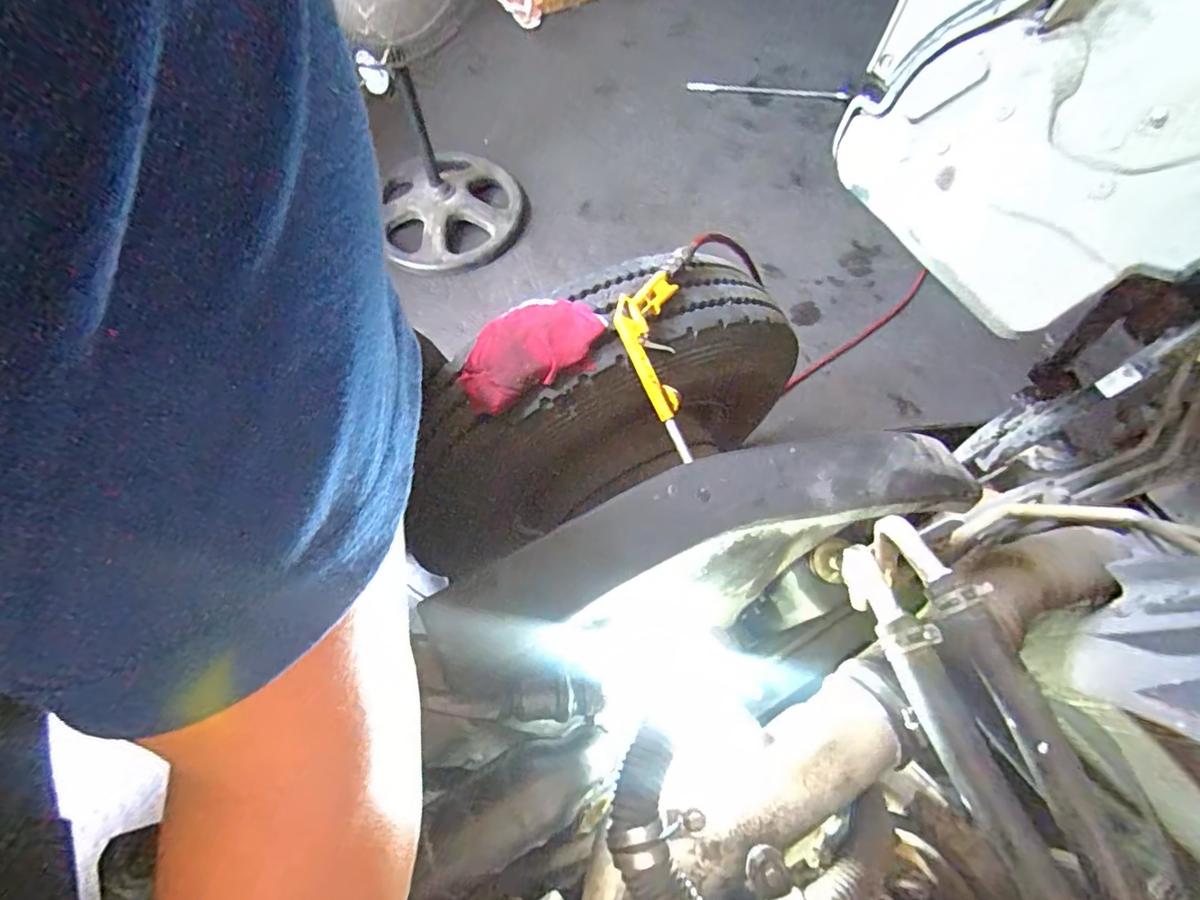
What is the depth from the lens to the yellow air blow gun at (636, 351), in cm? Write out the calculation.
Edges: (665, 269), (682, 463)
Physical size across the view ≈ 23.0 cm
Apparent size = √((682 − 665)² + (463 − 269)²) = 195 px
Focal length ≈ 550 px
Distance = focal length × physical size / apparent size = 550 × 23.0 / 195 = 64.9 cm
